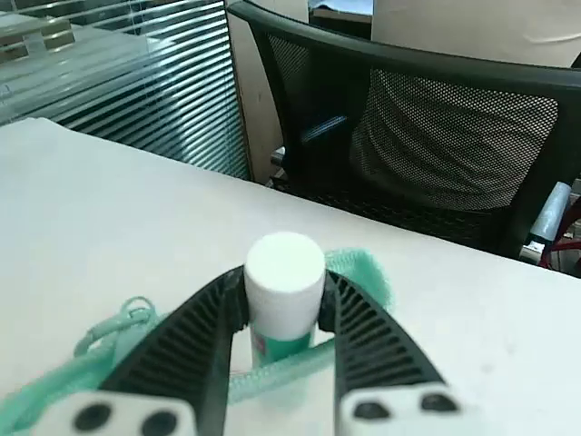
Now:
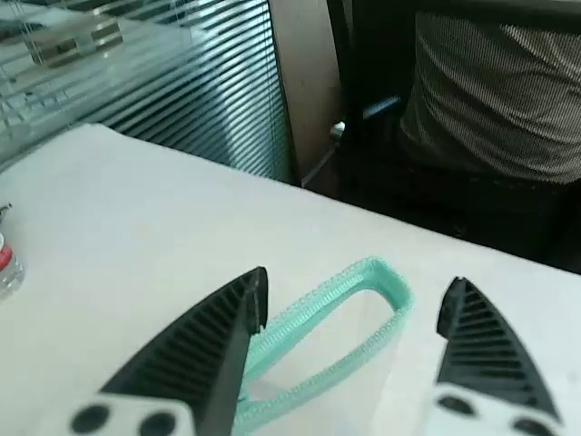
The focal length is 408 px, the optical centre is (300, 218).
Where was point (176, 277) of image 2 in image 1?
[118, 265]
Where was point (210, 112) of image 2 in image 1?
[165, 116]
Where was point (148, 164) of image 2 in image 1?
[95, 160]
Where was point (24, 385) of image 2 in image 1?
out of view
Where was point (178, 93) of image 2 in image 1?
[131, 96]
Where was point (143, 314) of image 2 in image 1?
[80, 301]
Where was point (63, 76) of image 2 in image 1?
[8, 70]
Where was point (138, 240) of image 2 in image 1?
[79, 230]
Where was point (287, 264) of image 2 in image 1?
[237, 253]
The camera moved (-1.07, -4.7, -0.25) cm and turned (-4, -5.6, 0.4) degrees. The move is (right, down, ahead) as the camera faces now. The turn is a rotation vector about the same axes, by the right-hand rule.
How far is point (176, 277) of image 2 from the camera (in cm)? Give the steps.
In image 1: (118, 265)
Lens distortion: small
With the camera's turn undone = (118, 265) rotated by (4, 5.6, -0.4) degrees = (165, 236)
Shift in y = 236 - 277 = -41 px
Pixels from centre = 236 - 218 = 18 px
Depth = (focal length × move down - pixels from centre × move ahead) / shift = (408 × (-4.7) - 18 × (-0.25)) / (-41) = (-1917.6 - (-4.5)) / (-41) = -1913.1 / (-41) = 46.7 cm
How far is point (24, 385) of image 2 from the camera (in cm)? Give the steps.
In image 1: out of view, so can't triangulate
Estimated depth ≈ 36.9 cm
